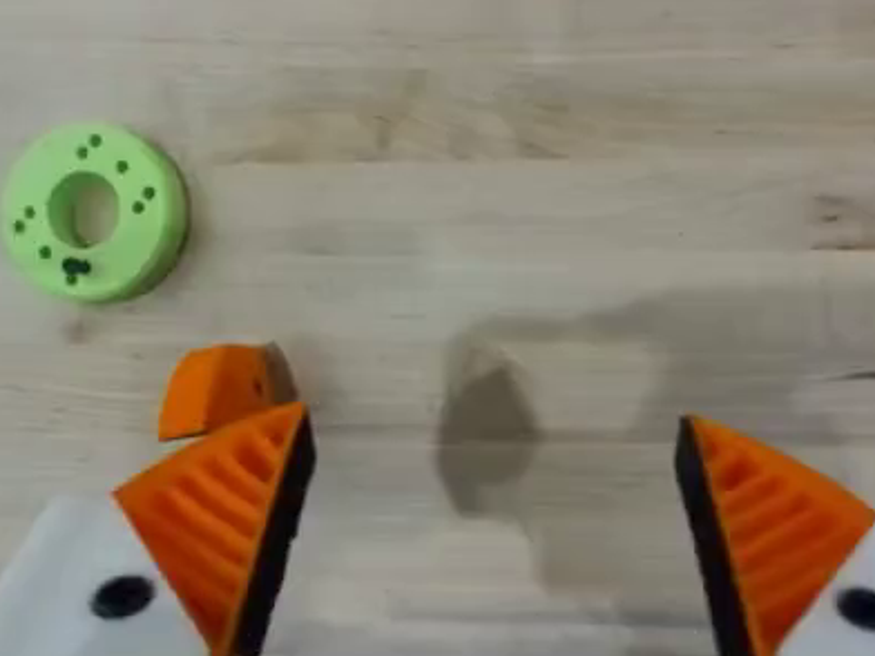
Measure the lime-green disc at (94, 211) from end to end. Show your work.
True size ≈ 9.1 cm
Endpoints: (3, 211), (186, 211)
Size in the image = 186 - 3 = 183 px
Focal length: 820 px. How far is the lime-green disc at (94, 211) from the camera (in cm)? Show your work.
Depth = focal length · true size / size in the image = 820 · 9.1 / 183 = 40.8 cm
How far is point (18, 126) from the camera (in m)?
0.424
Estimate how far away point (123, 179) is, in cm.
39.6
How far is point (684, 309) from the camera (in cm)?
38.9
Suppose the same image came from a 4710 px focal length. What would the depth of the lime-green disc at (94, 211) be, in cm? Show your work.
Depth = focal length · true size / size in the image = 4710 · 9.1 / 183 = 234.2 cm
